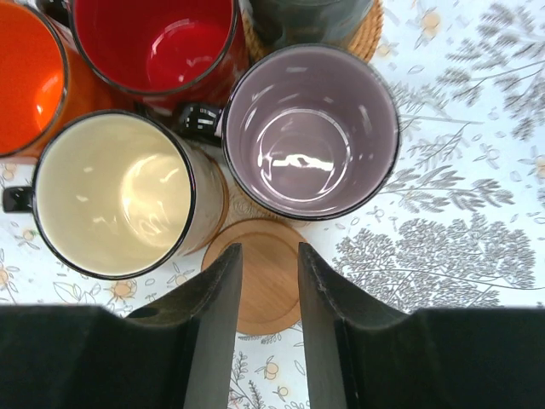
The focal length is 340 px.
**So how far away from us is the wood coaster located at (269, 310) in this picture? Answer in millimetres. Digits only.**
256

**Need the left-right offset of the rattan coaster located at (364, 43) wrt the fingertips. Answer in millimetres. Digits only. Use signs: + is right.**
+70

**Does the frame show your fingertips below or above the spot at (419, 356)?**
above

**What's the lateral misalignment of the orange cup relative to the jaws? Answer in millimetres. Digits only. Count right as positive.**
-168

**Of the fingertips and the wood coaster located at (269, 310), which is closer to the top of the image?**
the fingertips

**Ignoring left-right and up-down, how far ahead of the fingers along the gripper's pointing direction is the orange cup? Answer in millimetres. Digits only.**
148

